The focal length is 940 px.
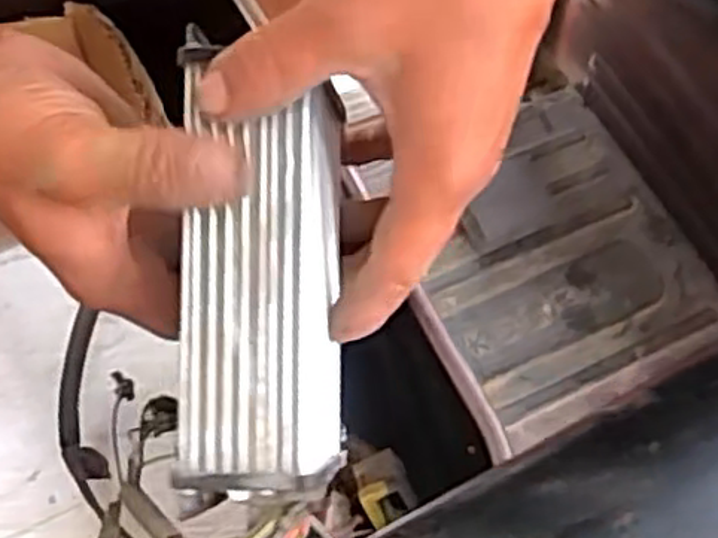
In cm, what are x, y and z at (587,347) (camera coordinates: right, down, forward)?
(17.4, 6.0, 70.2)

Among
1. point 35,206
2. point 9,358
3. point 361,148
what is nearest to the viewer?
point 35,206

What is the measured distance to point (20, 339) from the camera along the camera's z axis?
57.3 cm

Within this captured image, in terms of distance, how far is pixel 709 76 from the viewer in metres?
0.588

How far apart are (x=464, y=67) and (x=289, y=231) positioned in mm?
79

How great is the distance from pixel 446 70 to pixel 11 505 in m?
0.400

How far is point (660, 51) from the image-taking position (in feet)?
2.044

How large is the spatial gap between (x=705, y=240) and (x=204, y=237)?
50.6 cm

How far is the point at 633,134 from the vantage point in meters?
0.731

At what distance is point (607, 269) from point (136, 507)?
1.574 feet

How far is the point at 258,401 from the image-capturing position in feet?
1.019

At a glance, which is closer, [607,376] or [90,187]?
[90,187]

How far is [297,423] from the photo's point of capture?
0.309 metres

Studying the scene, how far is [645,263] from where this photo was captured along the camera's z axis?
0.739 meters

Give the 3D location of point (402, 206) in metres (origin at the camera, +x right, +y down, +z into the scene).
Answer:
(0.015, -0.021, 0.312)

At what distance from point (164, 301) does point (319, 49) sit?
0.426ft

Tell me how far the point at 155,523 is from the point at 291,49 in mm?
182

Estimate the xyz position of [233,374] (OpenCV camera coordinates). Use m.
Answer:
(-0.041, 0.035, 0.313)

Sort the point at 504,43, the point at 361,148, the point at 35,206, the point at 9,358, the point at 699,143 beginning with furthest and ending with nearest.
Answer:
the point at 699,143, the point at 9,358, the point at 361,148, the point at 35,206, the point at 504,43

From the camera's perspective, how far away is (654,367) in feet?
2.314

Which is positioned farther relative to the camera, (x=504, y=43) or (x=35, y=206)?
(x=35, y=206)

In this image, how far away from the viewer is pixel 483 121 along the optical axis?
0.298 m

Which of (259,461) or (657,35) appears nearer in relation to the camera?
(259,461)
